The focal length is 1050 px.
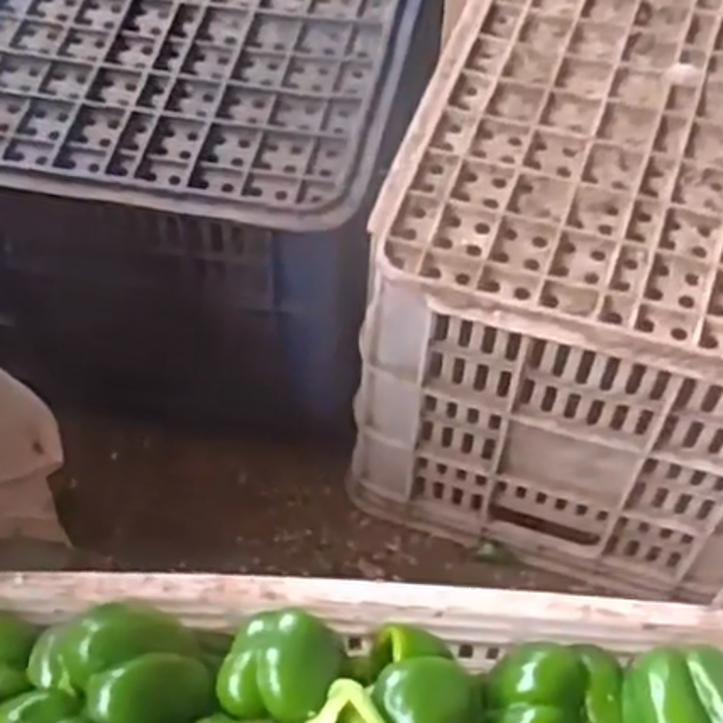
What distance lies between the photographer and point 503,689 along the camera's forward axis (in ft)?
1.834

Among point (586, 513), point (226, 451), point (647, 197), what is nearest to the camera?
point (647, 197)

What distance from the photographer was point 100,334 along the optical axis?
3.079 feet

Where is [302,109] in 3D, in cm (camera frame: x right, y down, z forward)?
(-4.6, -18.3, 83.2)

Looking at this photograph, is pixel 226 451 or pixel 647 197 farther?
pixel 226 451

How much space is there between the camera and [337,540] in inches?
36.28

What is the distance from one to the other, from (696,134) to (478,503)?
31.7 centimetres

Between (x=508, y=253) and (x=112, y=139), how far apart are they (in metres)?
0.303

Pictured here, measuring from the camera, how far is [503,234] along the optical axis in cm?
74.5

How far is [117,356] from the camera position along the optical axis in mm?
953

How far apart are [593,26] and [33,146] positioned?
0.434m

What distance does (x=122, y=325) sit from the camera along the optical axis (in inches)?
36.60

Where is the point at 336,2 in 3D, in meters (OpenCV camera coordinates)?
(-0.023, -0.277, 0.900)

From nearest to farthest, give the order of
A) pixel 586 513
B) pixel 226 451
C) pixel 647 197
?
pixel 647 197 < pixel 586 513 < pixel 226 451

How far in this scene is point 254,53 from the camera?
87.2 centimetres

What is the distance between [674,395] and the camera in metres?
0.709

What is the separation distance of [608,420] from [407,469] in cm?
19.0

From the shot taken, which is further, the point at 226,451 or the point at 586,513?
the point at 226,451

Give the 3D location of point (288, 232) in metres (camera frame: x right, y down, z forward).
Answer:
(-0.053, -0.087, 0.774)

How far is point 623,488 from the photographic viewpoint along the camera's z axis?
793 mm

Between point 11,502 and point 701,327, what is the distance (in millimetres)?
477

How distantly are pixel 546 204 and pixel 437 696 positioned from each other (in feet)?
1.201
